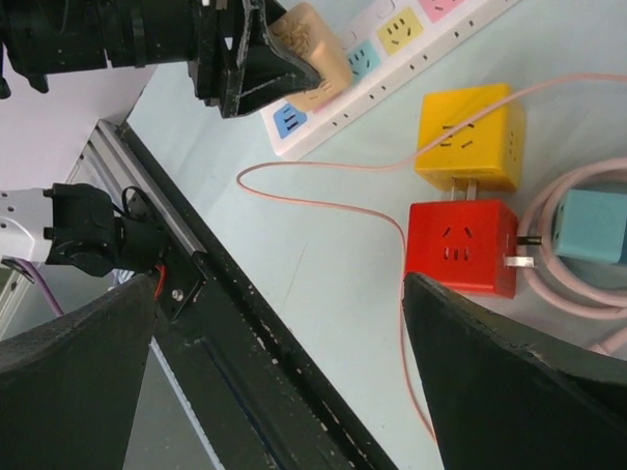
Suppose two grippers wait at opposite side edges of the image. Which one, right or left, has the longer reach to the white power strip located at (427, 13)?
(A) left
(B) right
A
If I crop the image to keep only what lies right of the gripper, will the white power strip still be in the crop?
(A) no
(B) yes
B
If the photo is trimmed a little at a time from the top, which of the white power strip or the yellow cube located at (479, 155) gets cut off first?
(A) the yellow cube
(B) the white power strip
B
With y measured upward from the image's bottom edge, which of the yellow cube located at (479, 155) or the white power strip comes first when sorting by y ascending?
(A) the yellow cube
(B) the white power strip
A
